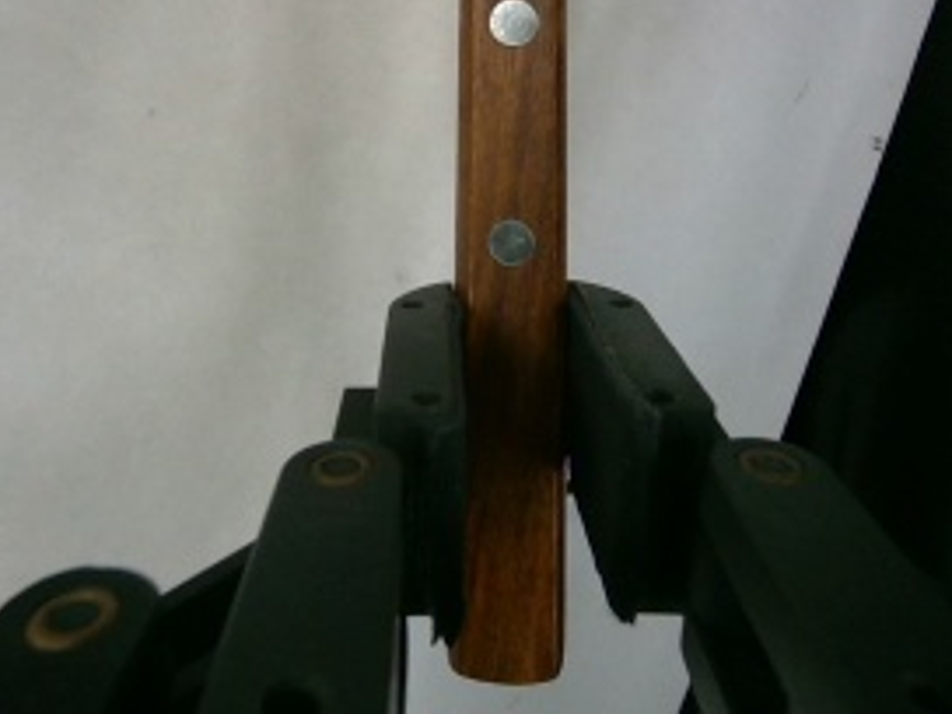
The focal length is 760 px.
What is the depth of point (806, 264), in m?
0.16
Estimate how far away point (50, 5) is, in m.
0.14
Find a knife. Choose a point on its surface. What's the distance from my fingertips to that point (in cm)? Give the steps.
Where the fingertips would meet: at (512, 345), depth ≈ 11.4 cm
Knife: at (512, 309), depth ≈ 8.8 cm
Ahead = object depth − fingertip depth = 8.8 − 11.4 = -2.6 cm
Right of the fingertips ≈ -0.2 cm
Down from the fingertips ≈ -0.6 cm
Straight-line distance = √(ahead² + right² + down²) = √((-2.6)² + (-0.2)² + (-0.6)²) = 2.7 cm
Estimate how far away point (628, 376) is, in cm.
7.5
